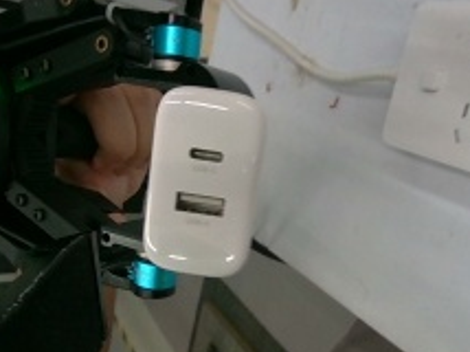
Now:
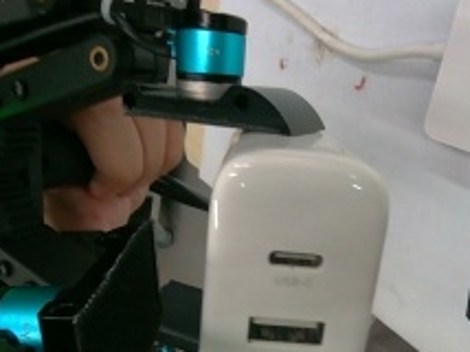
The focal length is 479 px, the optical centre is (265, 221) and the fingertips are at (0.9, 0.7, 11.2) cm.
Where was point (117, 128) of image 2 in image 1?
[117, 113]
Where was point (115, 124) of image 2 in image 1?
[115, 109]
